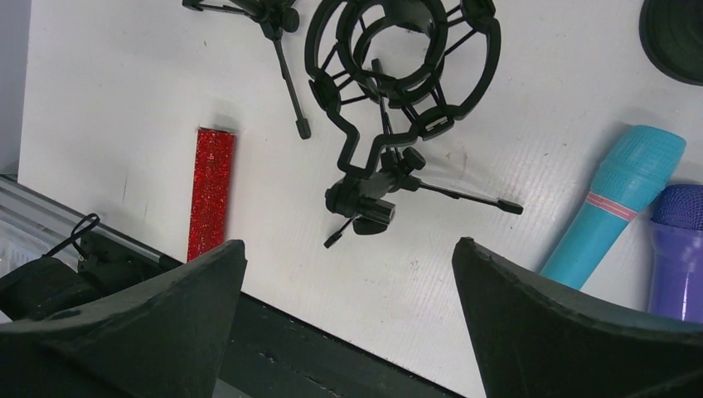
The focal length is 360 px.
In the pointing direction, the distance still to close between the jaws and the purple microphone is 7.8 centimetres.
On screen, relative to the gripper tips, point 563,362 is lower.
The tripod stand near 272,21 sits 28.1 centimetres from the gripper's fingertips.
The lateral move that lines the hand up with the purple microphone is 24.5 centimetres to the right.
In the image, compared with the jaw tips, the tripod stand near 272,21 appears higher.
